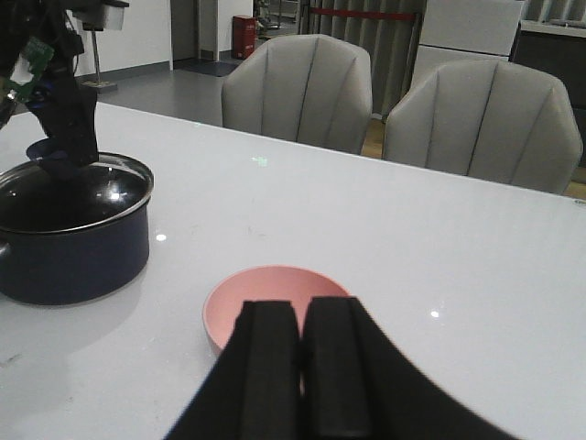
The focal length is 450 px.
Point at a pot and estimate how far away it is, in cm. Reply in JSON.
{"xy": [74, 234], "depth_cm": 41.8}
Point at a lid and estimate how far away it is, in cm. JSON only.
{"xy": [39, 203], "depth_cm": 44.9}
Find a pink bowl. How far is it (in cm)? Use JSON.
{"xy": [286, 283], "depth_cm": 44.9}
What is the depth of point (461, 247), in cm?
63.2
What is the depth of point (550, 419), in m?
0.383
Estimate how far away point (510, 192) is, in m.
0.819
